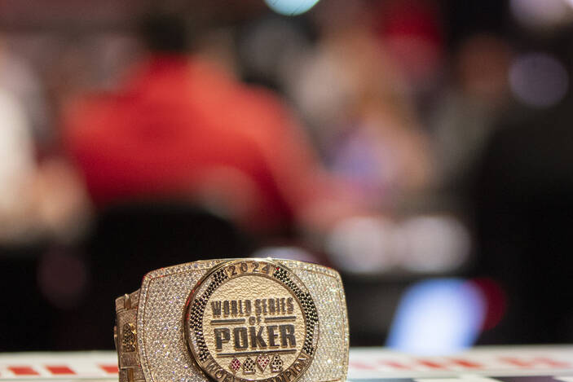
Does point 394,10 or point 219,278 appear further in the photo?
point 394,10

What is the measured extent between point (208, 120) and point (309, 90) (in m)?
3.73

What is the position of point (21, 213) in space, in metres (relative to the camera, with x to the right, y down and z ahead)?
(-0.83, 0.07, 3.48)

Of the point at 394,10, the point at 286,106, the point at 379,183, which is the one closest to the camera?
the point at 379,183

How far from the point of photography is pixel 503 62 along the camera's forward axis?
583 centimetres

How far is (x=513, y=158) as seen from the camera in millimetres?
3619

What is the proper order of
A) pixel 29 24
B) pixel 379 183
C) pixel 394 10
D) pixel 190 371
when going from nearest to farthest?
pixel 190 371 → pixel 379 183 → pixel 29 24 → pixel 394 10

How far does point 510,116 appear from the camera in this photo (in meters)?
3.68

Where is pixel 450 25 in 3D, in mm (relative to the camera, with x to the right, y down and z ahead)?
(1243, -1255, 8366)

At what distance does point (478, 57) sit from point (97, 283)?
376 cm

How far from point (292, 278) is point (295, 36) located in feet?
22.5

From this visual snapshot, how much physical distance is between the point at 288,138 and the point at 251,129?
404 mm

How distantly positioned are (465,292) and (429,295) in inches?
8.4

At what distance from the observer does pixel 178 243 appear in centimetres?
219

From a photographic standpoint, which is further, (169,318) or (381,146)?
(381,146)

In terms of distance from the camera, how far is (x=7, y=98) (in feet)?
12.9

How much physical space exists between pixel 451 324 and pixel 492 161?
569 mm

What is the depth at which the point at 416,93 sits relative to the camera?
7967 millimetres

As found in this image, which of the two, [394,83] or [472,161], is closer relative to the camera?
[472,161]

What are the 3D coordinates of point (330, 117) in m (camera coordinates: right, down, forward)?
(0.24, -0.41, 6.11)

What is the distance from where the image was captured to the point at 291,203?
10.0ft

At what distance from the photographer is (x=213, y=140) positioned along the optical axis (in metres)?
2.95

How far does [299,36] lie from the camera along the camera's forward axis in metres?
7.74
